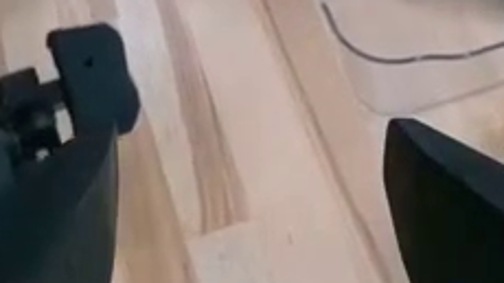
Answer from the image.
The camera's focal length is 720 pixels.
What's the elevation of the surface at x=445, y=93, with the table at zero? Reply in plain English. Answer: It's 0.0 cm up.
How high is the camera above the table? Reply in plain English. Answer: It's 42.8 cm up.
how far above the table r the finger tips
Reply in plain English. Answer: The tips are 32.2 cm up.
